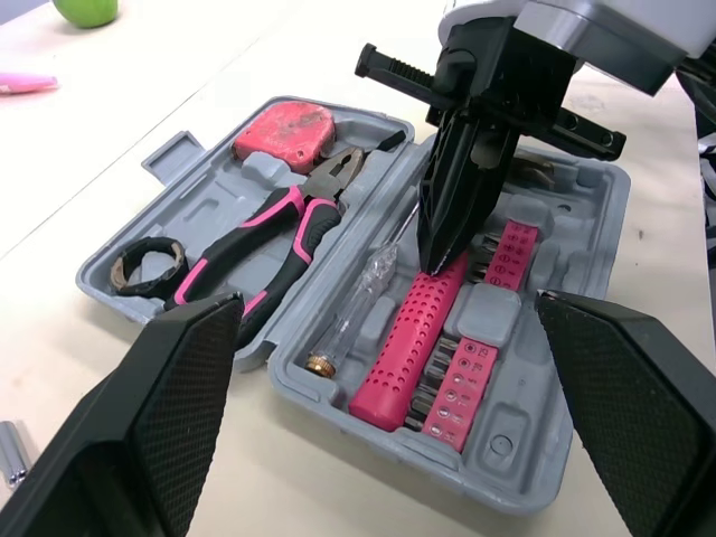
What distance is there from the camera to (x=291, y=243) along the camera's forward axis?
0.25 m

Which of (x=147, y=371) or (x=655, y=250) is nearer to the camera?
(x=147, y=371)

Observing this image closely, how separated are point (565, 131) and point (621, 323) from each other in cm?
13.4

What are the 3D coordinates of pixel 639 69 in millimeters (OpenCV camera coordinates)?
(78, -54, 119)

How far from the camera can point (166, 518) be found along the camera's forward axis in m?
0.07

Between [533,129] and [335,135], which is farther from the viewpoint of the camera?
[335,135]

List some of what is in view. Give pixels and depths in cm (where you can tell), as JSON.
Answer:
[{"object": "tool case", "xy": [510, 442], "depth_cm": 17.1}, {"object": "clear tester screwdriver", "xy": [357, 308]}, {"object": "pink perforated handle", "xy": [407, 348], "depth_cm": 18.5}]

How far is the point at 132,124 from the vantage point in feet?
1.27

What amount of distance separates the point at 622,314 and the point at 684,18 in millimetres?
83

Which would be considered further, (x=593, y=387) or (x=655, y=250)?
(x=655, y=250)

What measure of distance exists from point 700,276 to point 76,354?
1.074 feet

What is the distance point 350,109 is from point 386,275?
5.90 inches

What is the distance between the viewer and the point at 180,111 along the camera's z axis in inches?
15.44

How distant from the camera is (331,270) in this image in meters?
0.22

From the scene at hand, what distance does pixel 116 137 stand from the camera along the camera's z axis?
37.6 cm

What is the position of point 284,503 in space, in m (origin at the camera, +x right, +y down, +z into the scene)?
(-0.029, 0.096, 0.178)

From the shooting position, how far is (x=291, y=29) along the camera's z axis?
0.48m

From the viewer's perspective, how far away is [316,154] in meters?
0.29
